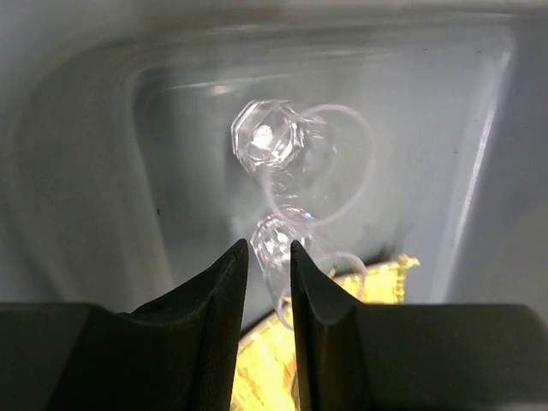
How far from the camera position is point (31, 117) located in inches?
6.75

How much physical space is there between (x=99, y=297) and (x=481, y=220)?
36.2 cm

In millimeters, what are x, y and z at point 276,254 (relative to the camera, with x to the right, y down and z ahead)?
(-4, 42, 276)

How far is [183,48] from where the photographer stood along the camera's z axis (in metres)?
0.186

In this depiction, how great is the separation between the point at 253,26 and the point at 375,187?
0.546ft

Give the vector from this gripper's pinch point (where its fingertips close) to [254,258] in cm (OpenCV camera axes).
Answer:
(-1.6, 2.5, 12.3)

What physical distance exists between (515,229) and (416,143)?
140 millimetres

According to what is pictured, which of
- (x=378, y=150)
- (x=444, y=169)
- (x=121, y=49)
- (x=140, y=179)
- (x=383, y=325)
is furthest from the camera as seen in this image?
(x=444, y=169)

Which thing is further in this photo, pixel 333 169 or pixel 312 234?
pixel 312 234

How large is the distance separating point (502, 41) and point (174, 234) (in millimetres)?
302

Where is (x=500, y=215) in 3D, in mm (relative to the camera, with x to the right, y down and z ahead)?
(220, 12, 334)

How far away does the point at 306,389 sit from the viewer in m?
0.068

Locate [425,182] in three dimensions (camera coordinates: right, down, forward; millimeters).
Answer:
(137, -19, 318)

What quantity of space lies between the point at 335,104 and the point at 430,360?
22.9cm

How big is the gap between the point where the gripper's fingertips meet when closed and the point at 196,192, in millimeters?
98

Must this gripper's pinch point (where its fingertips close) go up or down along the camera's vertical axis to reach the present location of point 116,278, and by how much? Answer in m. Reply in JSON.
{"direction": "down", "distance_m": 0.033}

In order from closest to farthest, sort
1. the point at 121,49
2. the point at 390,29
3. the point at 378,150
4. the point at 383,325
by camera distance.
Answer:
the point at 383,325
the point at 121,49
the point at 390,29
the point at 378,150

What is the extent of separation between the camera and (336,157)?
263mm

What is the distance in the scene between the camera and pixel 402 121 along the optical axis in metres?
0.274

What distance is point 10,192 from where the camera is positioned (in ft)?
0.600

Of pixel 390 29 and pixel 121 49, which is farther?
pixel 390 29

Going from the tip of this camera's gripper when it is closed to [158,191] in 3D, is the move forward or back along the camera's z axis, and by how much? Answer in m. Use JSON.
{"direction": "forward", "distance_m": 0.068}

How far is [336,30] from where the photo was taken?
217 mm

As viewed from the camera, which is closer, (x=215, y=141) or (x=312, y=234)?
(x=215, y=141)

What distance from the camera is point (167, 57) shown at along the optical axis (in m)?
0.185

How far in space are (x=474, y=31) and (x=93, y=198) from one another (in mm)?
300

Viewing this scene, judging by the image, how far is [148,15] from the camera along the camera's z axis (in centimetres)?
17.3
